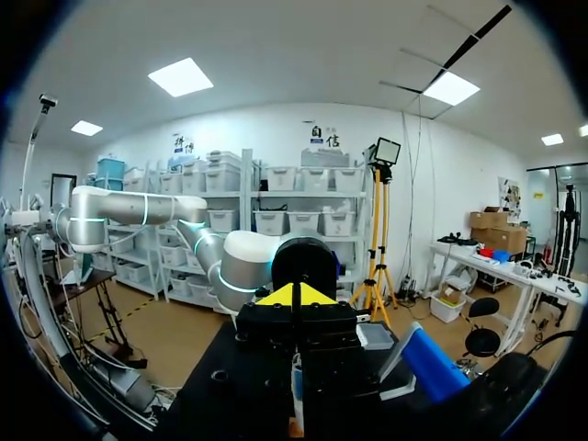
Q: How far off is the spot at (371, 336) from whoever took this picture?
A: around 57 centimeters
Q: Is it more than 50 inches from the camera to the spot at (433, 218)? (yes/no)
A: yes
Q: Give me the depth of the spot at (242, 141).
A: around 233 centimeters
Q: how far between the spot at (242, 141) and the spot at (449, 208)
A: around 316 centimeters
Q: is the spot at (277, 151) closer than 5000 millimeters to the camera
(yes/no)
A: yes
